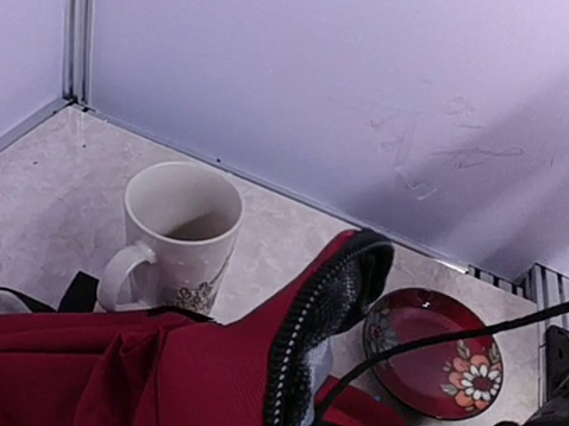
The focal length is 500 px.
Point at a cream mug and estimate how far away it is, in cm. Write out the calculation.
Position in the image: (182, 207)
Edges: (154, 305), (195, 164)
Span in pixels = sqrt((195 - 154)^2 + (305 - 164)^2) = 147 px
Actual span: about 11.9 cm
Distance from the camera = focal length * actual span / span in pixels = 500 * 11.9 / 147 = 40.5 cm
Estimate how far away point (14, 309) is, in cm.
41.3
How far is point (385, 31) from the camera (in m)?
0.533
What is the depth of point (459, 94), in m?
0.544
